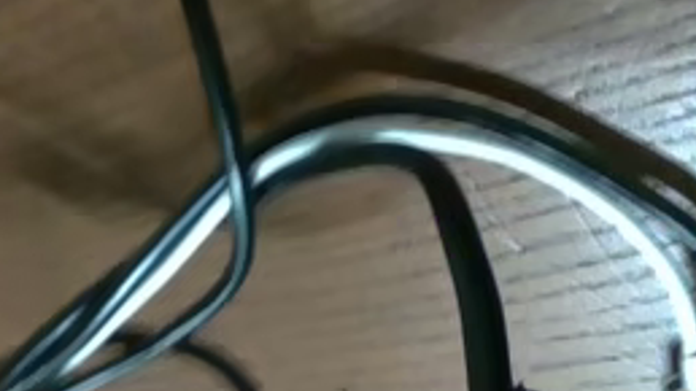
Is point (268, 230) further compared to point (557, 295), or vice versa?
point (268, 230)

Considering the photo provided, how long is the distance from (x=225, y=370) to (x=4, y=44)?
0.290 ft

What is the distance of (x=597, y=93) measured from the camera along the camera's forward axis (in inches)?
5.36

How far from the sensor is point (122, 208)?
205mm

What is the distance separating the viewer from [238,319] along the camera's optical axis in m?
0.206

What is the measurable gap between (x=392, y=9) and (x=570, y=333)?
69 millimetres

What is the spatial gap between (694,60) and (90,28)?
0.386 feet

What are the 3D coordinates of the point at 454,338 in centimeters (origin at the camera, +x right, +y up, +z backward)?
(2.2, -2.9, -17.8)

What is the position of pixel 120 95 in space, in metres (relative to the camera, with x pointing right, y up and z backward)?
(-0.046, 0.021, -0.188)

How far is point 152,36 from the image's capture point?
0.575 feet

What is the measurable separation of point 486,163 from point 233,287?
0.210 ft

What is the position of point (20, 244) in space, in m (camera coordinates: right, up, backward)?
(-0.080, -0.012, -0.230)

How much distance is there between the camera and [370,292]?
0.182 m

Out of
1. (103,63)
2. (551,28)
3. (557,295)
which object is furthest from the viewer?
(103,63)

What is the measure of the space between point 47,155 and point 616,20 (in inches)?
5.31

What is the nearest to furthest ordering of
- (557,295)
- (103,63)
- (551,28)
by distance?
(551,28) → (557,295) → (103,63)

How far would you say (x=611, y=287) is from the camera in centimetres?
15.3

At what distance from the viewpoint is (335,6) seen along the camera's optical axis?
0.152 meters

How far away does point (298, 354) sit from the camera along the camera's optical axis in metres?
0.203

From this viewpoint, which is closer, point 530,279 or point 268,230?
point 530,279

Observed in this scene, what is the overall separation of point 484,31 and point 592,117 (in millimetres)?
23

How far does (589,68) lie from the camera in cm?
13.5

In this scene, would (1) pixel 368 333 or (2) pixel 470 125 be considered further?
(1) pixel 368 333
